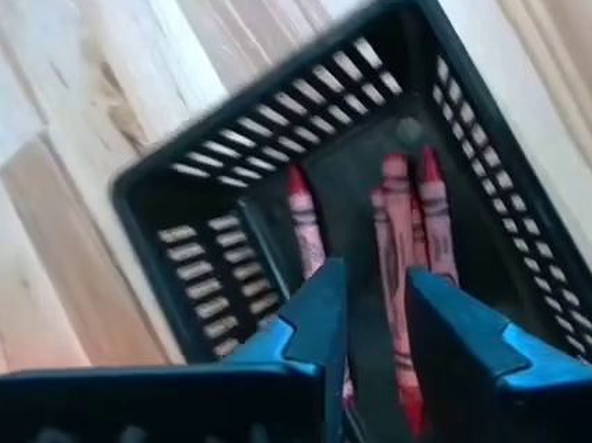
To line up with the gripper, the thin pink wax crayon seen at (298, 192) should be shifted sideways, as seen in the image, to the right.
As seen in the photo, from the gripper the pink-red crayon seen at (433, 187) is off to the right.
